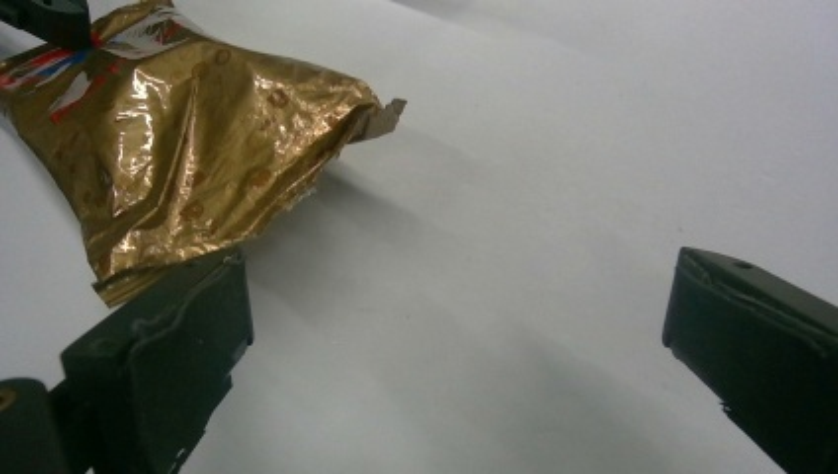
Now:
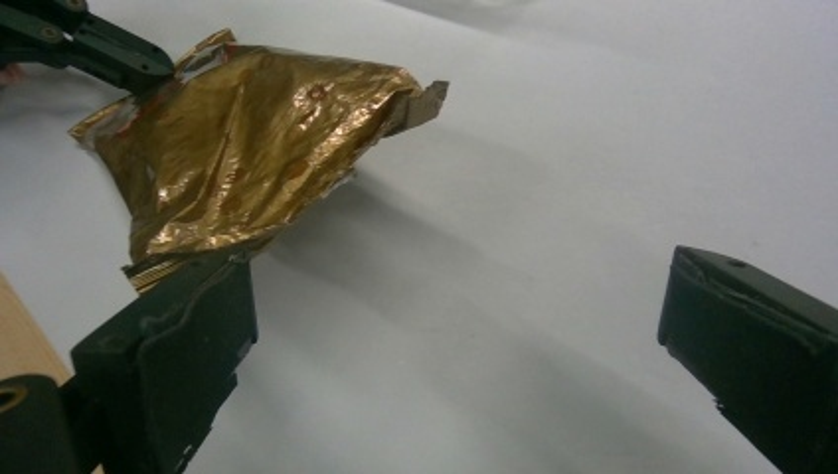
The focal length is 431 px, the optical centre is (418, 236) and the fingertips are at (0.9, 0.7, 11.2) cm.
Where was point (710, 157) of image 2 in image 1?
[643, 147]
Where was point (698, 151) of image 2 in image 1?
[633, 141]
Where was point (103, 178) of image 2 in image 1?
[28, 163]
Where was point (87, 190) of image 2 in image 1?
[12, 179]
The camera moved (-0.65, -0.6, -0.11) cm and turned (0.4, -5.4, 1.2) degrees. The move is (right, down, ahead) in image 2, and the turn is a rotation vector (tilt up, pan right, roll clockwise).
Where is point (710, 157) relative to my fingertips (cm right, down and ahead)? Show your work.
Match in image 1: (643, 147)
Lens distortion: small
Corrected for the turn = (643, 147) rotated by (-0.4, 5.4, -1.2) degrees = (695, 140)
Disparity in y = 140 - 157 = -17 px
Pixels from centre = 140 - 236 = -96 px
Depth = (focal length * move down - pixels from centre * move ahead) / disparity = (431 * (-0.6) - (-96) * (-0.11)) / (-17) = (-258.6 - 10.56) / (-17) = -269.16 / (-17) = 15.8 cm
Right of the camera ≈ 10.8 cm
Down from the camera ≈ -3.0 cm
Offset = (right, down, depth) - fingertips = (10.8, -3.0, 15.8) - (0.9, 0.7, 11.2) = (9.9, -3.7, 4.6) cm
If I closed now, would that point be between the fingertips? no
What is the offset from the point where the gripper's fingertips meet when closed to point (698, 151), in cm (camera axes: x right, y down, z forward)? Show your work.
Match in image 1: (633, 141)
Lens distortion: small
Corrected for the turn = (633, 141) rotated by (-0.4, 5.4, -1.2) degrees = (684, 134)
Disparity in y = 134 - 151 = -17 px
Pixels from centre = 134 - 236 = -102 px
Depth = (focal length * move down - pixels from centre * move ahead) / disparity = (431 * (-0.6) - (-102) * (-0.11)) / (-17) = (-258.6 - 11.22) / (-17) = -269.82 / (-17) = 15.9 cm
Right of the camera = (x - centre x) * depth / focal length = (698 - 418) * 15.9 / 431 = 10.3 cm
Down from the camera = (y - centre y) * depth / focal length = (151 - 236) * 15.9 / 431 = -3.1 cm
Offset = (right, down, depth) - fingertips = (10.3, -3.1, 15.9) - (0.9, 0.7, 11.2) = (9.4, -3.8, 4.7) cm
If I closed now, would that point be between the fingertips? no
